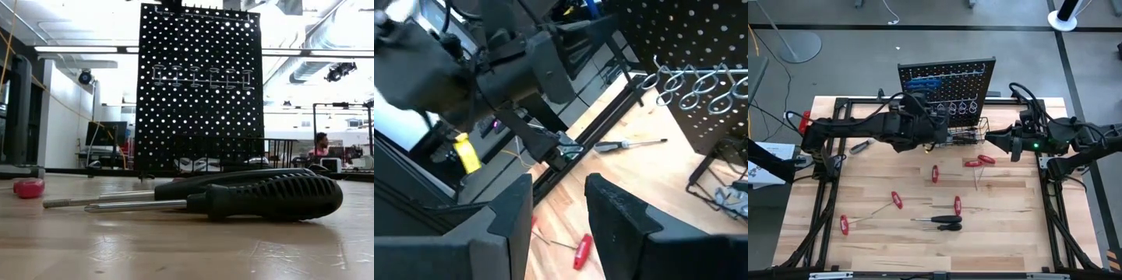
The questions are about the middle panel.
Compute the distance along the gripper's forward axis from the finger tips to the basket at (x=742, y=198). about 22.3 centimeters
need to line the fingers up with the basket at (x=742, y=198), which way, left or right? right
